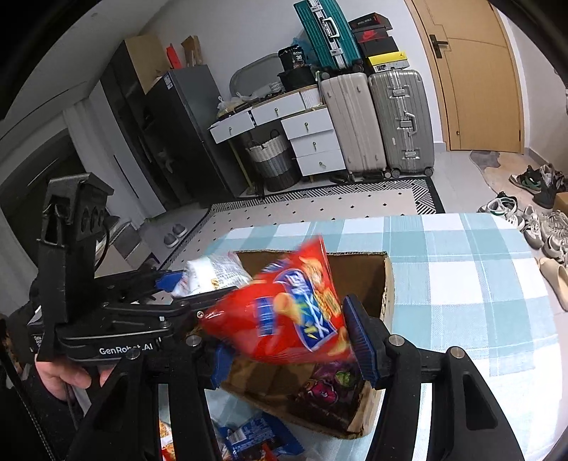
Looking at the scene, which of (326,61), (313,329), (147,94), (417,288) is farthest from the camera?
(147,94)

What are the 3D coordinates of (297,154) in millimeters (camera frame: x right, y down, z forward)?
(34, -779, 1748)

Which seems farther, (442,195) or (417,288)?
(442,195)

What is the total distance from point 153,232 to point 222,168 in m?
1.455

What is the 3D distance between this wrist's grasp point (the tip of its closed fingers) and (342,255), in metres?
0.100

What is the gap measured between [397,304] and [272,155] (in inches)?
73.78

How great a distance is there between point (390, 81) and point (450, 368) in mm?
1604

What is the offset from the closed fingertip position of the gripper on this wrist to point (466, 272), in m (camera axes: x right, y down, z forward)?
(0.254, 0.002, 0.117)

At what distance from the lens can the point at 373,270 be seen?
209 mm

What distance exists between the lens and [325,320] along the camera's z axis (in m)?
0.092

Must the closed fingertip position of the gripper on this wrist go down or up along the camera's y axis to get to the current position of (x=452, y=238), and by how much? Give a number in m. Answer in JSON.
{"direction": "up", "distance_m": 0.049}

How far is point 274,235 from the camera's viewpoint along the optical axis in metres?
0.499

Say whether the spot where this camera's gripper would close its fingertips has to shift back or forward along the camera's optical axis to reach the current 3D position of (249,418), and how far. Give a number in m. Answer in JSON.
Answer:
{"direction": "forward", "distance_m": 0.072}

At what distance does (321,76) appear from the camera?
120.6 cm

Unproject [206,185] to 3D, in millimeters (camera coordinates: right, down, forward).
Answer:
(-1026, -703, 2341)

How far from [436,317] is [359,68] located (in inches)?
63.83

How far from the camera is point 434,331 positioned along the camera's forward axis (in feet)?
0.691

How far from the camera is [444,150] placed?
164.0cm

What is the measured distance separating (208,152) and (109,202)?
197.3 centimetres

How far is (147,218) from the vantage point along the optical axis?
10.170 ft

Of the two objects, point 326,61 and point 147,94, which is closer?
point 326,61

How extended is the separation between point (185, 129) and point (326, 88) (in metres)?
1.512

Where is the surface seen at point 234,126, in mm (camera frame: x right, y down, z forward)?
(-524, -1069, 1680)

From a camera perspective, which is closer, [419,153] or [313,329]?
[313,329]

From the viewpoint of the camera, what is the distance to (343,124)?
1400mm

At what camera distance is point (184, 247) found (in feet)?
6.278

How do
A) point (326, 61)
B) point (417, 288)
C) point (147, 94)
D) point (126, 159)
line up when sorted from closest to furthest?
point (417, 288) < point (326, 61) < point (147, 94) < point (126, 159)
